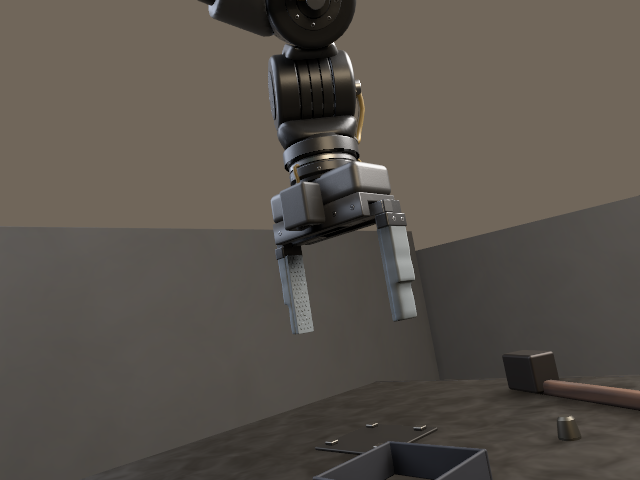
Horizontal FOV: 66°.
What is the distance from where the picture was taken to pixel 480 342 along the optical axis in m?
3.308

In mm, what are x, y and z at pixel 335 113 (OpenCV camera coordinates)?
(14, -114, 444)

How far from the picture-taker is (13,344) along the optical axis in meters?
1.780

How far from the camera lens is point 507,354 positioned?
968mm

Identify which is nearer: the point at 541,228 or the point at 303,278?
the point at 303,278

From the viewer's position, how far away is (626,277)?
2.698 m

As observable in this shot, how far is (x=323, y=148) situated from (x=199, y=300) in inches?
80.19

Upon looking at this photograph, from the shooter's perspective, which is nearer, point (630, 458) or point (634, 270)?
point (630, 458)

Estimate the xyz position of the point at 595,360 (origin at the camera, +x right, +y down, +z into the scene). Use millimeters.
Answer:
(1571, 687, 2810)

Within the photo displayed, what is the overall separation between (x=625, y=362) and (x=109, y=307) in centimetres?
266.2

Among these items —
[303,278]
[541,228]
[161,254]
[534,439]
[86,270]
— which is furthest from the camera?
[541,228]

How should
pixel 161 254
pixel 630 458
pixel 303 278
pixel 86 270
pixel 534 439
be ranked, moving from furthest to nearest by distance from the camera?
pixel 161 254
pixel 86 270
pixel 534 439
pixel 630 458
pixel 303 278

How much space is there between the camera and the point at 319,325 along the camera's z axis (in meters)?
2.837

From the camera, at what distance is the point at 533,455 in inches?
23.52

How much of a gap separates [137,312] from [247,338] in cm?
58.2

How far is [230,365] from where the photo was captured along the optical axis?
237.7cm

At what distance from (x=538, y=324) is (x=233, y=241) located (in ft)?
6.324

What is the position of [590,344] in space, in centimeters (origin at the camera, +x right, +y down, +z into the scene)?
(155.2, 60.0, 282.8)

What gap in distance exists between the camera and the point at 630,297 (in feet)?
8.809

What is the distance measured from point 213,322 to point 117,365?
1.596 feet

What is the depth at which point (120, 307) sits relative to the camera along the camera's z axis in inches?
81.66

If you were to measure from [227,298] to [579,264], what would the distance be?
2.019 m

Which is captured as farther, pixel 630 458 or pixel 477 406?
pixel 477 406
